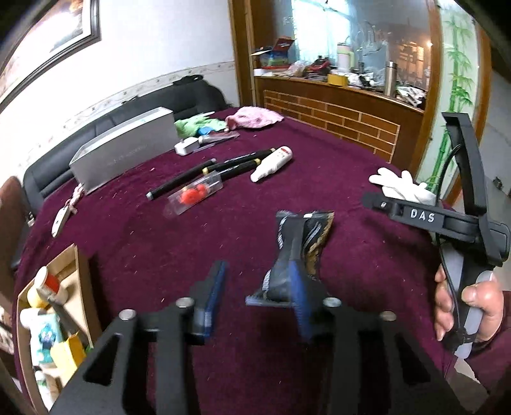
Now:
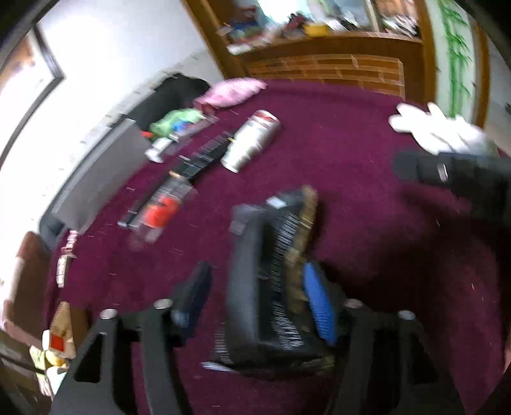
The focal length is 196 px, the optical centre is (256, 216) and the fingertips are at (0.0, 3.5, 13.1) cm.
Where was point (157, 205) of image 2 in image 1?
[192, 187]
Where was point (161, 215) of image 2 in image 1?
[193, 196]
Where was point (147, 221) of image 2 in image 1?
[180, 197]
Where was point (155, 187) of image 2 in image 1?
[183, 173]
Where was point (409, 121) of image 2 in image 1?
[384, 179]
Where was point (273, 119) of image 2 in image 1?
[288, 152]
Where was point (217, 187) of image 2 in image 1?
[239, 188]
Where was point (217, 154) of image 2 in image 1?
[242, 164]
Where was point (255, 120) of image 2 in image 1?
[276, 149]
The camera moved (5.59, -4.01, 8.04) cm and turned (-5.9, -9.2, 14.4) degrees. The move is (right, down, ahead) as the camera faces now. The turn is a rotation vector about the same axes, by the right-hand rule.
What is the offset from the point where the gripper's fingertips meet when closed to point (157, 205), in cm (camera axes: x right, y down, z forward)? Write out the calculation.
In image 1: (192, 187)
Lens distortion: too large to triangulate
Depth ~ 21.8 cm
Right of the camera ~ -12.1 cm
Down from the camera ~ -1.4 cm
From the fingertips = (right, down, depth) - fingertips = (-12.1, -1.4, 21.8) - (0.0, 3.5, 13.1) = (-12.1, -4.9, 8.7) cm
Between the fingers? no
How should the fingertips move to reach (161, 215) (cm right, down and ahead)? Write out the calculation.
In image 1: (193, 196)
Lens distortion: too large to triangulate
Depth ~ 21.8 cm
Right of the camera ~ -11.5 cm
Down from the camera ~ -0.1 cm
From the fingertips = (right, down, depth) - fingertips = (-11.5, -0.1, 21.8) - (0.0, 3.5, 13.1) = (-11.5, -3.6, 8.7) cm
Between the fingers? no
